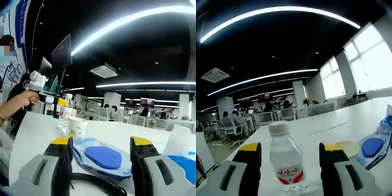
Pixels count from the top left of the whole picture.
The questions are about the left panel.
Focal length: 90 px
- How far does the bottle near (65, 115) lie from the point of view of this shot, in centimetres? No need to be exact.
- 36 cm
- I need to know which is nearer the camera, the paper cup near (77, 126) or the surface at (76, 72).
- the paper cup near (77, 126)
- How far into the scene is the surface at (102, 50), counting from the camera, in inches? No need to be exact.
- 105 in
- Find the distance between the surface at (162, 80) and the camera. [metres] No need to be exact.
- 3.21 m
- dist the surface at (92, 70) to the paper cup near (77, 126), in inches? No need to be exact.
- 146 in
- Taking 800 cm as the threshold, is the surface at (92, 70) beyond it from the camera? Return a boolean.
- false
